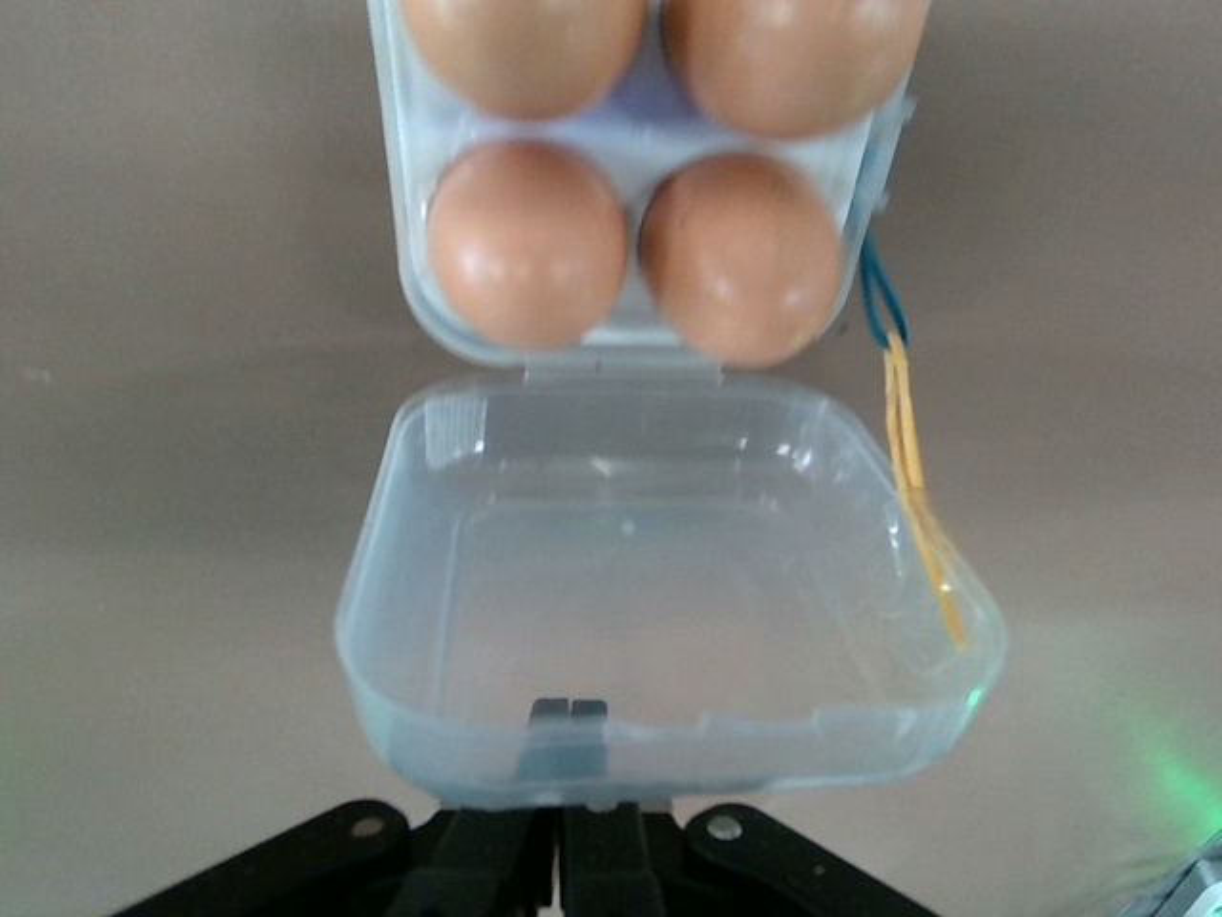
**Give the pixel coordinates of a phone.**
No phone in this image.

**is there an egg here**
Yes.

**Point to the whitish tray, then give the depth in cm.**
(646, 117), 13.9 cm

